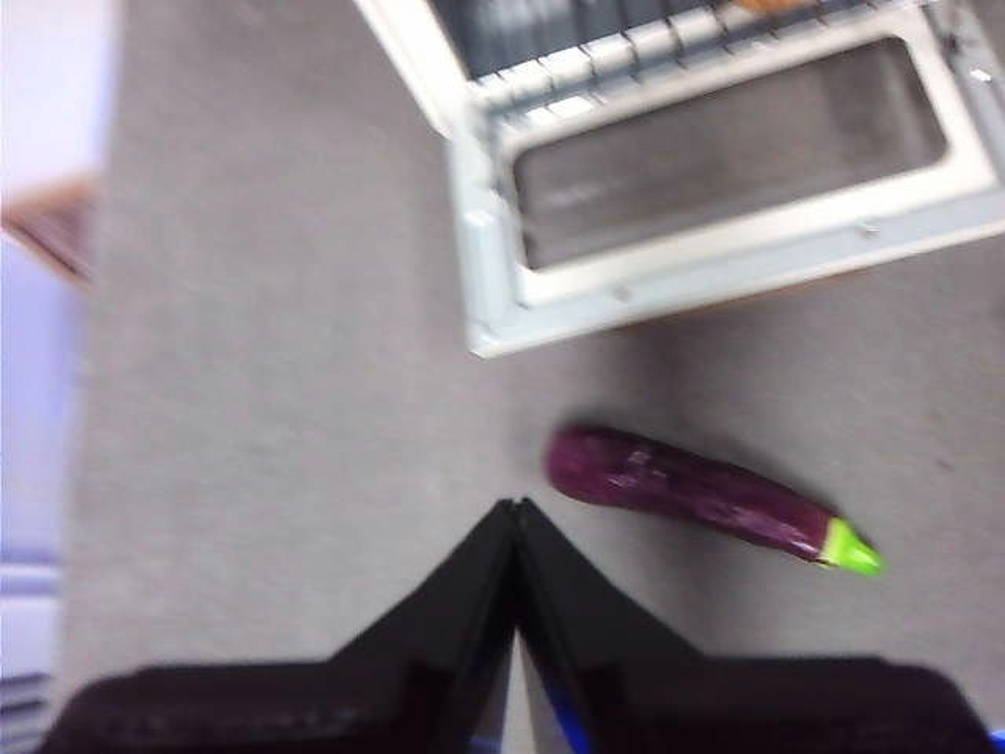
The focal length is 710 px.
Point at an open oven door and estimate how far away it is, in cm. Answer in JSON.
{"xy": [486, 283], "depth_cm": 40.0}
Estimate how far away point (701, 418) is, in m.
0.401
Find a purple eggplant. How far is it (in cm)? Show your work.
Pixel: (691, 490)
Opposite edges: (709, 527), (726, 462)
Apparent size = √((726 − 709)² + (527 − 462)²) = 67 px
Actual size ≈ 3.5 cm
Depth = focal length × actual size / apparent size = 710 × 3.5 / 67 = 37.1 cm
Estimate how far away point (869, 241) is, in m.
0.351
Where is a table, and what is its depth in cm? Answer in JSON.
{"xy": [237, 395], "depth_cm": 49.2}
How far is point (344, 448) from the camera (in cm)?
45.9
